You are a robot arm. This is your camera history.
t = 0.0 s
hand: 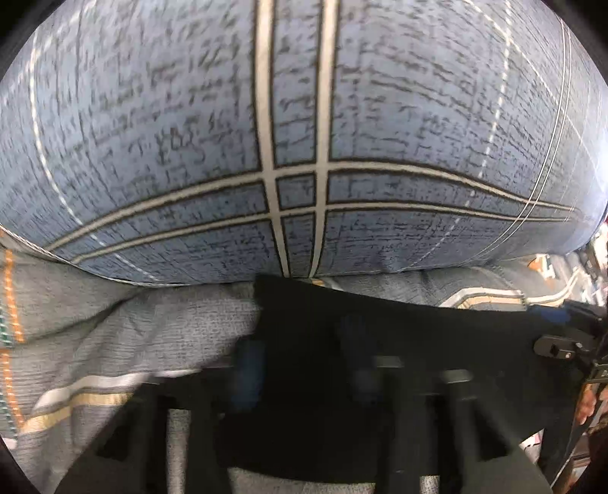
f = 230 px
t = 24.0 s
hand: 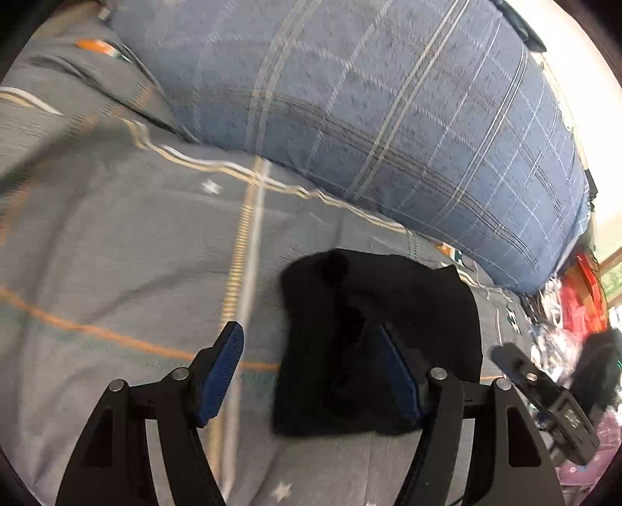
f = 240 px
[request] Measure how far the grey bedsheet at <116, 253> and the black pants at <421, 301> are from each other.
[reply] Approx. 10.4 inches.
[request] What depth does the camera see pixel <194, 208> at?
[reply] Approx. 8.2 inches.
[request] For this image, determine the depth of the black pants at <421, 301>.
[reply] Approx. 7.7 inches.
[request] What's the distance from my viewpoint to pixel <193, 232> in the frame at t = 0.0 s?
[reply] Approx. 2.9 inches.
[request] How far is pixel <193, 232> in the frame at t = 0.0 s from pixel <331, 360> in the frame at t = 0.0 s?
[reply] Approx. 3.1 inches.
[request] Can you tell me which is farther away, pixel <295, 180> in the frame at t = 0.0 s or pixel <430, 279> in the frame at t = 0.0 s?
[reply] Pixel <430, 279> in the frame at t = 0.0 s.
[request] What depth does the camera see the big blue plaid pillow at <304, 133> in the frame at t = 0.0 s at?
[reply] Approx. 2.1 inches.
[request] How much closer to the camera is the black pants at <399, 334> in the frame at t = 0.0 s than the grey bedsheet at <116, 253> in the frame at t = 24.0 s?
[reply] 1.7 inches.
